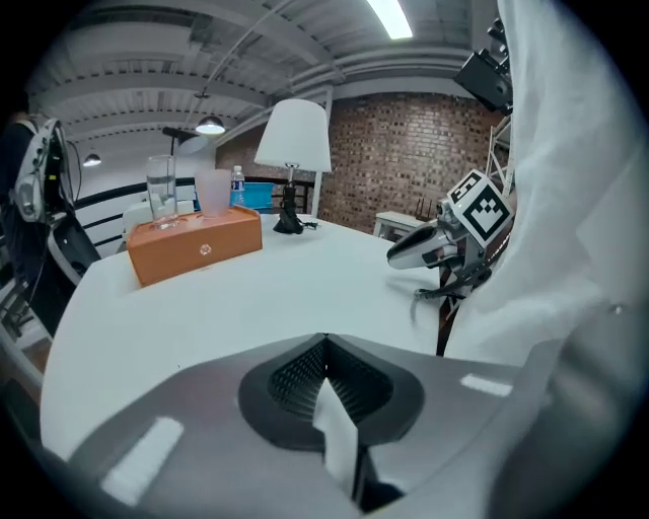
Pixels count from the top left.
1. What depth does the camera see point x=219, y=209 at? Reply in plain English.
Estimated at 0.270 m.
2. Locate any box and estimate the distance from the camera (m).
x=194, y=244, 0.206 m
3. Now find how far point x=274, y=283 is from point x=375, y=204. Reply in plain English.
Best guess: 2.052 m.
